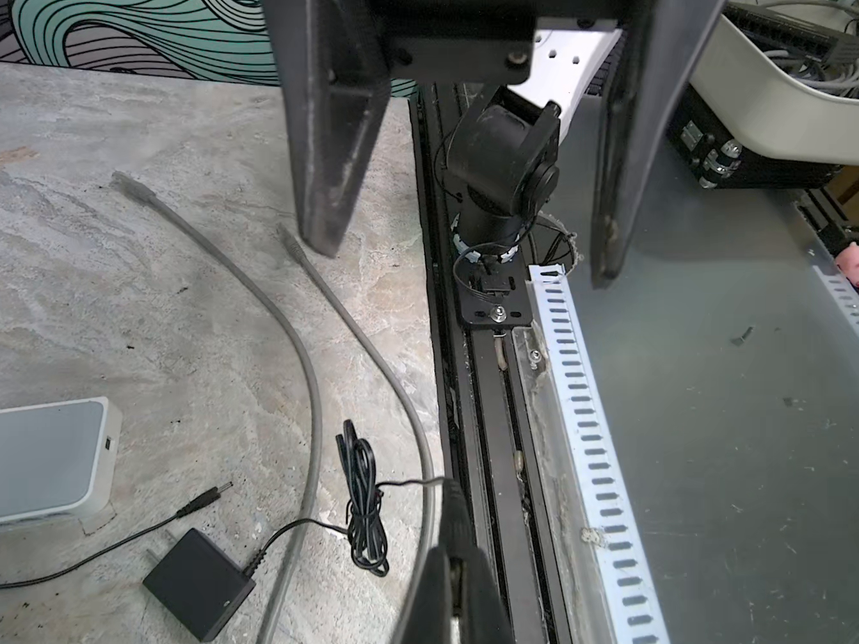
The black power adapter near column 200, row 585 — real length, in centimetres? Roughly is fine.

Around 5 cm, longest side.

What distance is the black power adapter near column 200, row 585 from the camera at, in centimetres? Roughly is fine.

I'd estimate 25 cm.

